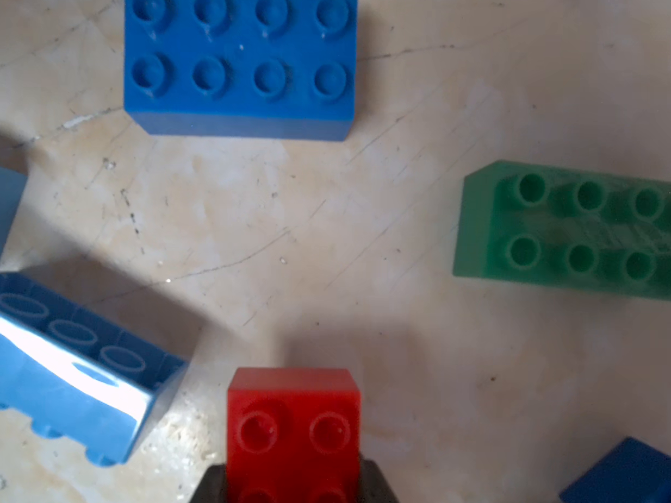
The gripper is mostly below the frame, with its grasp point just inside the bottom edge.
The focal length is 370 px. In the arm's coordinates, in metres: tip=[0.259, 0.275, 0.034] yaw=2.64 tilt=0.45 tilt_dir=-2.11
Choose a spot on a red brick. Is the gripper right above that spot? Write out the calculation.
Red brick: pixel (293, 416)
Going straight down, the gripper lands at: (289, 495)
Error right in the image ≈ 0.001 m
Error up in the image ≈ 0.022 m
Image right, in the arm's axes = (cos(yaw), sin(yaw)) = (cos(2.64), sin(2.64)) = (-0.877, 0.481)
Image up, in the arm's axes = (-sin(yaw), cos(yaw)) = (-0.481, -0.877)
Move = error right × image right + error up × image up = 0.001 × (-0.877, 0.481) + 0.022 × (-0.481, -0.877) = (-0.011, -0.019) m
Goal = tip + move = (0.259, 0.275) + (-0.011, -0.019) = (0.248, 0.256) m
Distance to move = √((-0.011)² + (-0.019)²) = 0.022 m
Lined up (within 0.02 m)? 0.022 ≥ 0.02, so no
